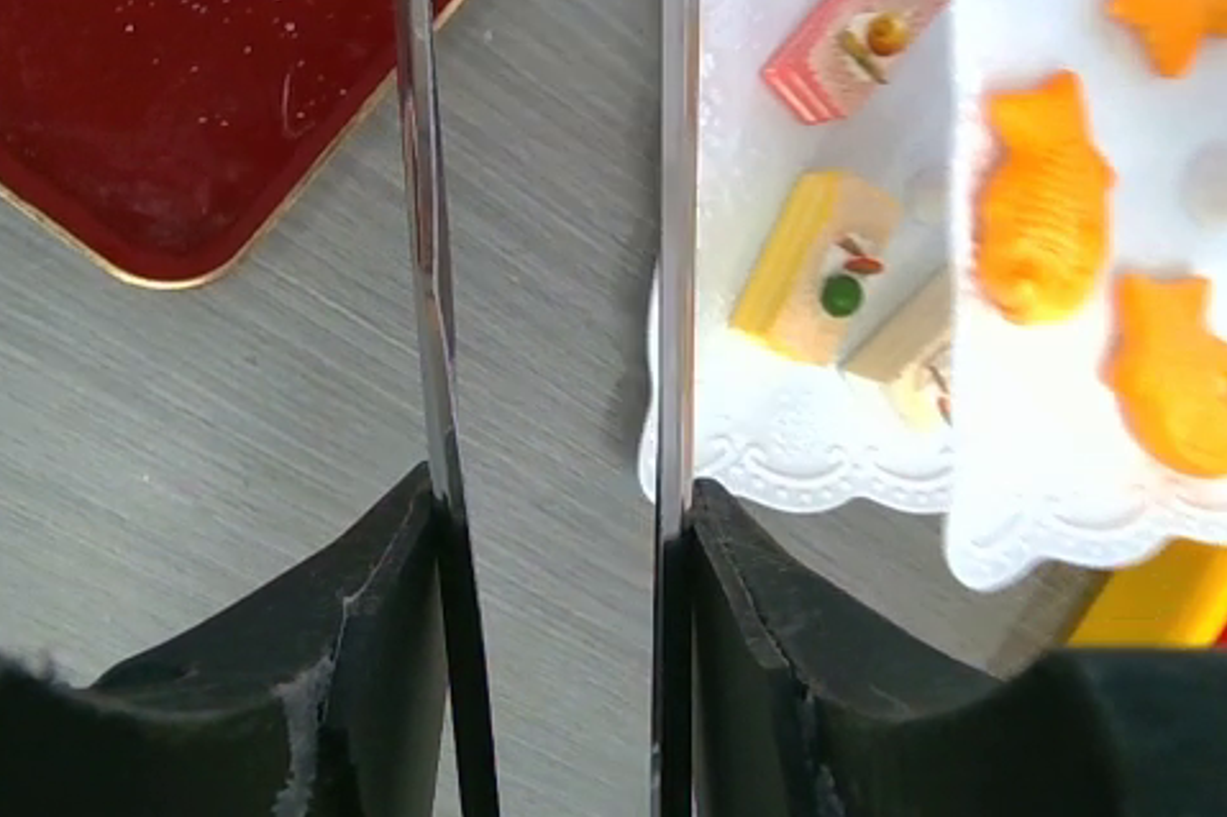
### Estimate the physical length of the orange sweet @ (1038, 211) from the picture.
6.2 centimeters

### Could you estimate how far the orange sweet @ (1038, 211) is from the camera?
23.9 centimeters

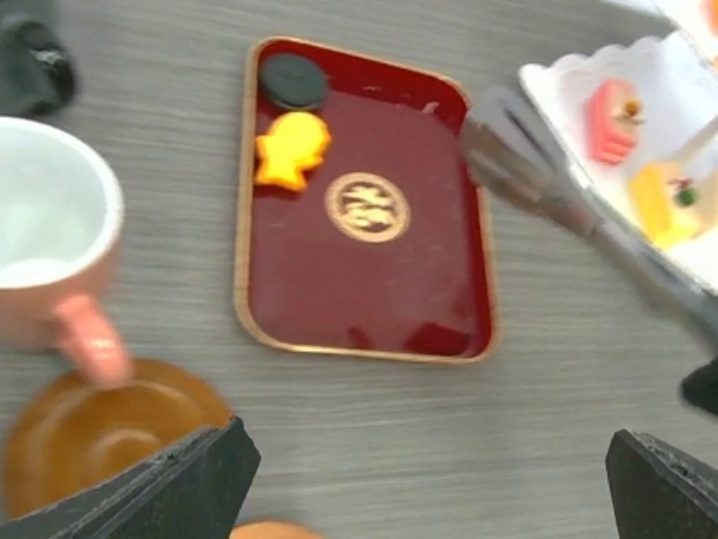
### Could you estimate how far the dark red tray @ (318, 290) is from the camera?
41.4 centimeters

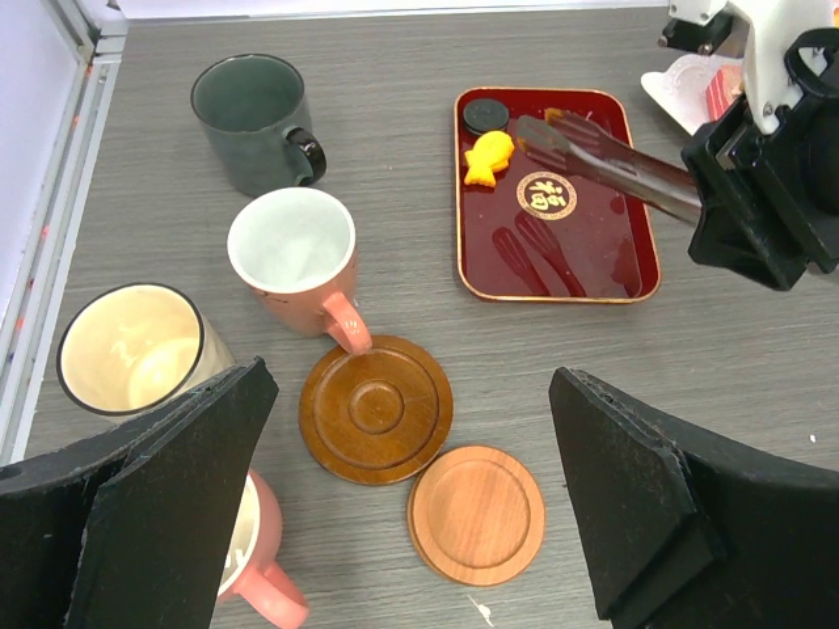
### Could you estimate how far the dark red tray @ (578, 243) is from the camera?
45.0 centimeters

